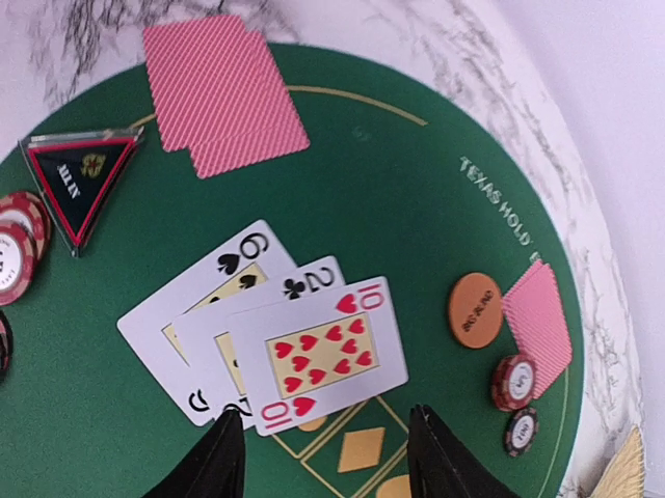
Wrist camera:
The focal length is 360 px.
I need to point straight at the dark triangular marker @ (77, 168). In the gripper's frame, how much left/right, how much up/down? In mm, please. left 120 millimeters, up 59 millimeters
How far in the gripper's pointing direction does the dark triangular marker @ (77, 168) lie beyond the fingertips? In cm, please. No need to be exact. around 8 centimeters
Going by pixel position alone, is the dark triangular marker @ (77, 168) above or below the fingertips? above
